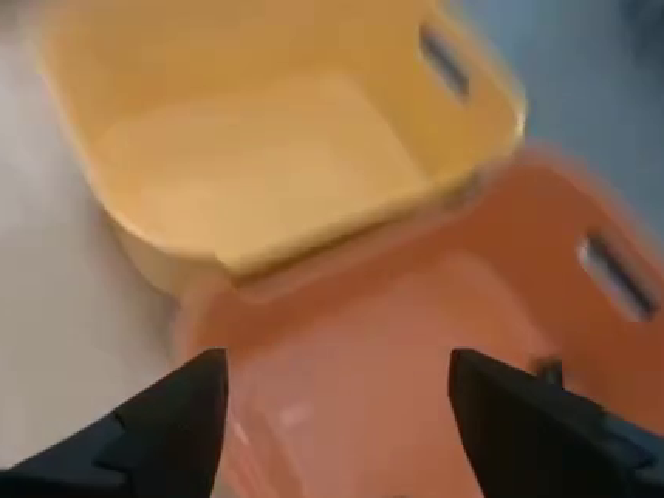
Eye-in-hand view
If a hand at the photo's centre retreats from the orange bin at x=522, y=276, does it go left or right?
left
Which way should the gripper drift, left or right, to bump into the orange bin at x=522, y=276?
right
